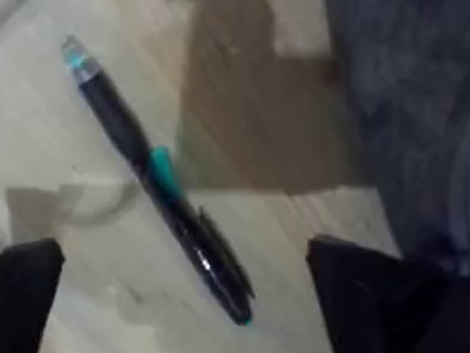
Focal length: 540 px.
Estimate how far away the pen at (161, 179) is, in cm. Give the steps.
Real span: about 14.2 cm
Opposite edges: (68, 39), (251, 315)
Span in pixels = sqrt((251 - 68)^2 + (315 - 39)^2) = 331 px
Distance = focal length * real span / span in pixels = 540 * 14.2 / 331 = 23.2 cm
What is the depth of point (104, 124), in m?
0.216
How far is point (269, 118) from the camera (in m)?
0.219
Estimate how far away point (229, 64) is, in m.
0.211
